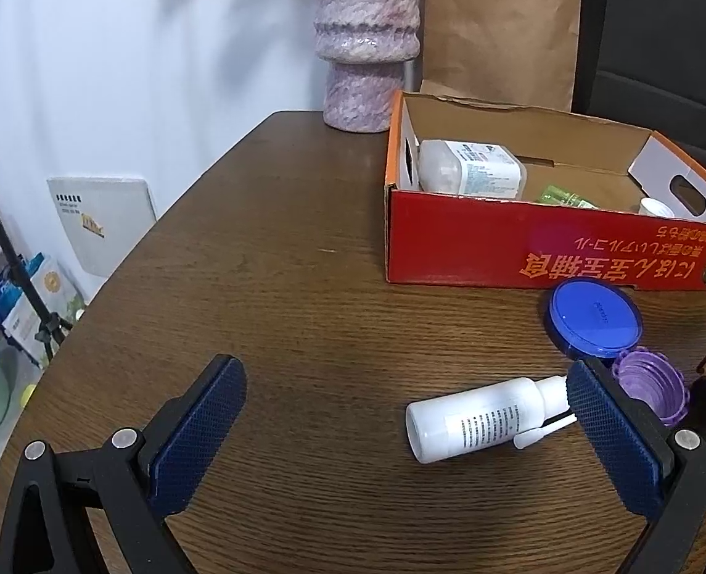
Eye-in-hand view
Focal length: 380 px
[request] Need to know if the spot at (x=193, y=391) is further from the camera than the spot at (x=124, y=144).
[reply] No
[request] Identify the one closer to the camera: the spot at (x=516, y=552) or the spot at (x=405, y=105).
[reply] The spot at (x=516, y=552)
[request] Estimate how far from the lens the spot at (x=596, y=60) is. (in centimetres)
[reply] 31.6 centimetres
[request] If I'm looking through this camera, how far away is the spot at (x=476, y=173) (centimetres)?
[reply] 28.2 centimetres
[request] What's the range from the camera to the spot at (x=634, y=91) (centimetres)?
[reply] 31.9 centimetres
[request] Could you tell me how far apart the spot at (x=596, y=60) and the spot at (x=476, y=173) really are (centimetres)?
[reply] 25.0 centimetres
